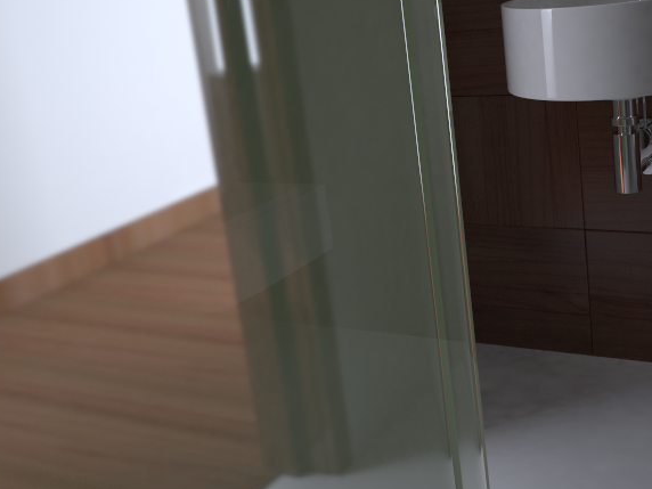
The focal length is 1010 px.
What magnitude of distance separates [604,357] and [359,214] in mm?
1886

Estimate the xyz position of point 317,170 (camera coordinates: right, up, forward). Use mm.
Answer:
(-5, 43, 589)

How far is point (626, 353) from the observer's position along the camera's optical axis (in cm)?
235

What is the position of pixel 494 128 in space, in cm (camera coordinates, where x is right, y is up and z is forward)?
(39, 27, 234)

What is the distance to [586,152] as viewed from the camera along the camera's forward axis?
224 centimetres

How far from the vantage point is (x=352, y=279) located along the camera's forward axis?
24.8 inches

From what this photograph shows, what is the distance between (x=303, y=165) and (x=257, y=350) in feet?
0.36

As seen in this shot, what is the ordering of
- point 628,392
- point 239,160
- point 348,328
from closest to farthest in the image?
point 239,160
point 348,328
point 628,392

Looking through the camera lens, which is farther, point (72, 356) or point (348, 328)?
point (348, 328)

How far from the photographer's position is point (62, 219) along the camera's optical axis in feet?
1.41

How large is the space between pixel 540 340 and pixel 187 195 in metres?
2.07

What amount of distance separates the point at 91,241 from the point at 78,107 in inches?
2.3

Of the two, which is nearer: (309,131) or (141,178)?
(141,178)

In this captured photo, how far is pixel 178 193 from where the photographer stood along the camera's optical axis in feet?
1.61

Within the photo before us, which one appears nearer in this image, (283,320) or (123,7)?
(123,7)

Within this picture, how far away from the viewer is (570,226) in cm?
232

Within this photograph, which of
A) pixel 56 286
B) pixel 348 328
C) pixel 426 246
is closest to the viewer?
pixel 56 286

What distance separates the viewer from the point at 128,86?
46 cm

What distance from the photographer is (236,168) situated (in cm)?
53

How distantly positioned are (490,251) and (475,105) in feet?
1.19

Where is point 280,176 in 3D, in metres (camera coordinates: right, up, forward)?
(-0.02, 0.04, 0.56)

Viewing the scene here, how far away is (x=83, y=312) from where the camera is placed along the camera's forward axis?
44cm

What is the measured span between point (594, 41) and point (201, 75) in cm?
137
